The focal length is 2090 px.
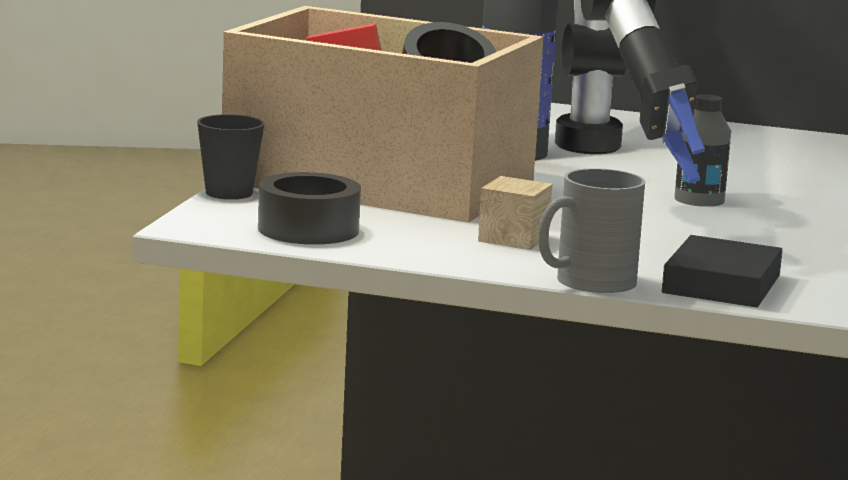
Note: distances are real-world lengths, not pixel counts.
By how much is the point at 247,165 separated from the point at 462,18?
64.3cm

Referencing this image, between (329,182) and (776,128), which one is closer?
(329,182)

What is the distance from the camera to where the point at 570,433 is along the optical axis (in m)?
2.932

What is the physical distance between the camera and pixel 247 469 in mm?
3184

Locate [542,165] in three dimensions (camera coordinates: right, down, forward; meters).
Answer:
(0.141, -0.088, 2.484)

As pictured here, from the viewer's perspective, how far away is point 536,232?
2.154 metres

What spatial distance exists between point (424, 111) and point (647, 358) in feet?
2.565

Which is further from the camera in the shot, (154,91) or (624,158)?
(154,91)

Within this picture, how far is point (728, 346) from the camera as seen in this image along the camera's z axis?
2837mm

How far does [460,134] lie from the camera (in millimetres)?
2208

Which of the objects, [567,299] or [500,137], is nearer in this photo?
[567,299]

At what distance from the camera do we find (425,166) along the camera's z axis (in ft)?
7.328

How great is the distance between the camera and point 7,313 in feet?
12.541

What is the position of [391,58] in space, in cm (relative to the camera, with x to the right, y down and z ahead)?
(-3.4, -19.3, 221.9)

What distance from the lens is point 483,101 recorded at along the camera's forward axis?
2.214 m

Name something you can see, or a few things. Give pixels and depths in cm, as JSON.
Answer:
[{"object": "mug", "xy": [597, 230], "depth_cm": 200.0}, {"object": "cup", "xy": [230, 154], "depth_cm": 224.8}]

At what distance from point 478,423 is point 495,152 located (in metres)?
0.778

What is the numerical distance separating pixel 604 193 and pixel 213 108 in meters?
3.130
